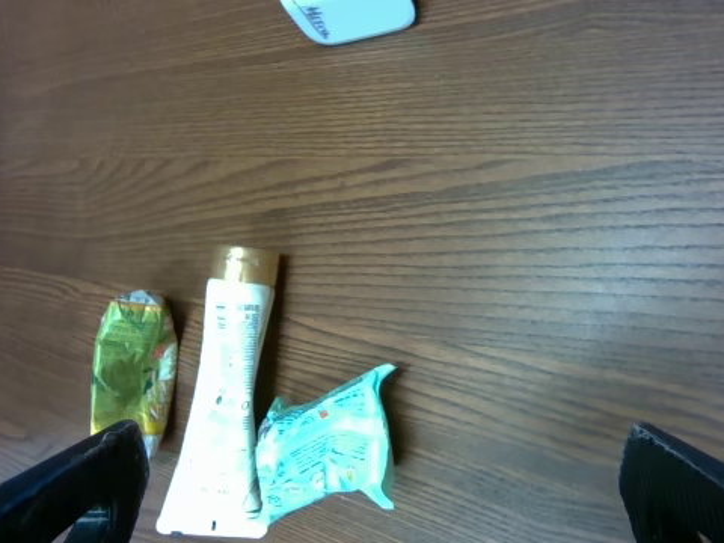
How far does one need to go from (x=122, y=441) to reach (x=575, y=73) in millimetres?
307

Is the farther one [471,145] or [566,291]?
[471,145]

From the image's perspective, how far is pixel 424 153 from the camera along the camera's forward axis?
0.334 metres

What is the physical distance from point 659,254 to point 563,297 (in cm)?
5.6

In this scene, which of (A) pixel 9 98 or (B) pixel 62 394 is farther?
(A) pixel 9 98

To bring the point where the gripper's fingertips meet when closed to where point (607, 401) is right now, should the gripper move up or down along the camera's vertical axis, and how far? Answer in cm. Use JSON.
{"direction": "down", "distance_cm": 3.8}

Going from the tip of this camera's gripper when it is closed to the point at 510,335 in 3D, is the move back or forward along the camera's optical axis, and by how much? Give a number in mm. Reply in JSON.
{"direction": "forward", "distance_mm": 200}

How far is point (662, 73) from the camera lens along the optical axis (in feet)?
0.882

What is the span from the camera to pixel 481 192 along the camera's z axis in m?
0.312

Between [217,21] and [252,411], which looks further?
[217,21]

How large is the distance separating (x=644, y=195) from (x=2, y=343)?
2.076 feet

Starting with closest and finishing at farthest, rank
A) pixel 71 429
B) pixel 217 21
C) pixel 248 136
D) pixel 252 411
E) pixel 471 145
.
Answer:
pixel 471 145, pixel 252 411, pixel 248 136, pixel 217 21, pixel 71 429

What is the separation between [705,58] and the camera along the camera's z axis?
26.0 cm

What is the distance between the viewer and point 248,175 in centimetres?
40.7

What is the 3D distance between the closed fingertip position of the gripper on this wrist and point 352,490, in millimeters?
264

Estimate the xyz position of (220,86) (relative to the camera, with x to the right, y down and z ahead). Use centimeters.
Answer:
(-12.3, -16.3, 43.3)

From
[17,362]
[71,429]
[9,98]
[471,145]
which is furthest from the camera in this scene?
[9,98]

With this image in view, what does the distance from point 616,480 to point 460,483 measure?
3.49 inches

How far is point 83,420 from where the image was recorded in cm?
47.0

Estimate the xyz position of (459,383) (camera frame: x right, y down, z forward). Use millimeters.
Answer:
(62, 71, 306)

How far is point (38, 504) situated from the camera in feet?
0.224

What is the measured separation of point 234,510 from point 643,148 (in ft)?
1.158

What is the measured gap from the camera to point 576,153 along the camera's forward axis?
0.287 meters

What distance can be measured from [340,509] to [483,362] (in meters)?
0.144

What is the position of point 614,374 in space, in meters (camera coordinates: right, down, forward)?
(0.141, 0.057, 0.266)

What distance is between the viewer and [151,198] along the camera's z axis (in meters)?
0.459

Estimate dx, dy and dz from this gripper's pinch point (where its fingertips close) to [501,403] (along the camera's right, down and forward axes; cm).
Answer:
(8.1, 4.5, 19.8)
